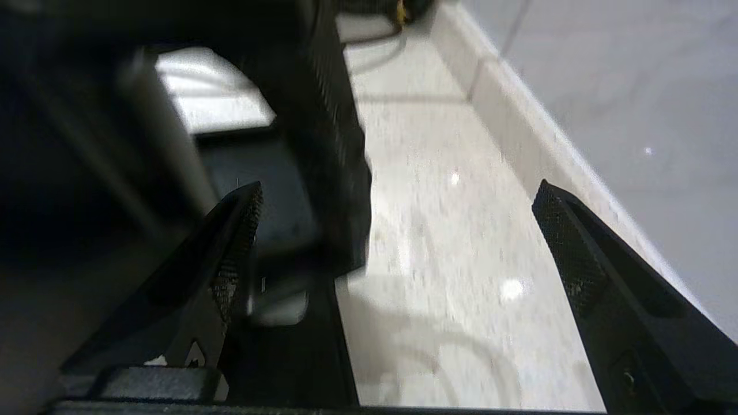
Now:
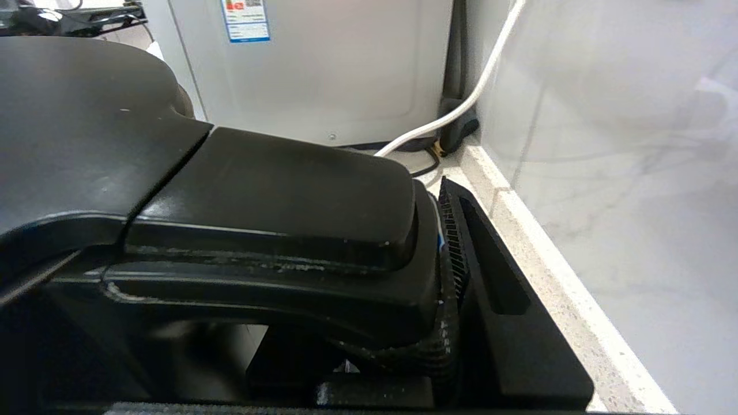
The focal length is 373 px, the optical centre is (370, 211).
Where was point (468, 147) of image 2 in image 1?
[442, 7]
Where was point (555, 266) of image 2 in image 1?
[564, 159]
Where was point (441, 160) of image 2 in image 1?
[405, 29]
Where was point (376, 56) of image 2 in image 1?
out of view
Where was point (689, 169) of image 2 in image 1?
out of view
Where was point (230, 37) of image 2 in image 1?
out of view
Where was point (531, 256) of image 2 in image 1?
[528, 147]
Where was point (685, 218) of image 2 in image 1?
out of view
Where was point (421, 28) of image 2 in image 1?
out of view
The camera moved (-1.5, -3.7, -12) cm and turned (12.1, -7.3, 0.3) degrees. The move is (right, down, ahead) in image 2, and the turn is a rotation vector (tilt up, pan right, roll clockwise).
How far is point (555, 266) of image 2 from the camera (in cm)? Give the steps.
Same point in image 1: (564, 159)
Lens distortion: small
With the camera's turn undone = (564, 159) rotated by (-12.1, 7.3, -0.3) degrees = (627, 236)
Parallax in x = 627 - 555 = 72 px
Pixels from centre = 627 - 370 = 257 px
Depth = (focal length × move right - pixels from centre × move ahead) / parallax = (373 × (-1.5) - 257 × (-12)) / 72 = (-559.5 - (-3084)) / 72 = 2524.5 / 72 = 35.1 cm
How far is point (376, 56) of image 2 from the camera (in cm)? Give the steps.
Same point in image 1: out of view, so can't triangulate
Depth by eye ≈ 48.3 cm
